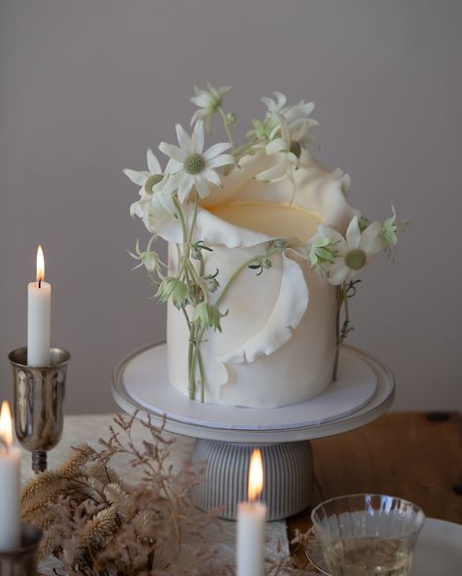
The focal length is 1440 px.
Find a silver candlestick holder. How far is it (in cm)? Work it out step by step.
Position in the image: (39, 403)
Edge pixels: (37, 473), (50, 348)
Size in pixels = sqrt((50 - 37)^2 + (473 - 348)^2) = 126 px
Real size ≈ 11.3 cm
Distance = focal length * real size / size in pixels = 1440 * 11.3 / 126 = 129.1 cm
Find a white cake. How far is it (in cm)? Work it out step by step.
Position in the image: (266, 302)
Edge pixels: (249, 405), (303, 150)
Size in pixels = sqrt((303 - 249)^2 + (405 - 150)^2) = 261 px
Real size ≈ 25.8 cm
Distance = focal length * real size / size in pixels = 1440 * 25.8 / 261 = 142.3 cm
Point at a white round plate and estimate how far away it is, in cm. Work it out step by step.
Position in the image: (254, 423)
Edge pixels: (114, 396), (389, 404)
Size in pixels = sqrt((389 - 114)^2 + (404 - 396)^2) = 275 px
Real size ≈ 27.3 cm
Distance = focal length * real size / size in pixels = 1440 * 27.3 / 275 = 143.0 cm
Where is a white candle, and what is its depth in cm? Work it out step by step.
Position in the image: (39, 316)
Edge pixels: (37, 365), (40, 246)
Size in pixels = sqrt((40 - 37)^2 + (365 - 246)^2) = 119 px
Real size ≈ 10.8 cm
Distance = focal length * real size / size in pixels = 1440 * 10.8 / 119 = 130.7 cm
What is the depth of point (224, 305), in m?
1.394
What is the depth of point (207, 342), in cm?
141.6
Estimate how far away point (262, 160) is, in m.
1.454
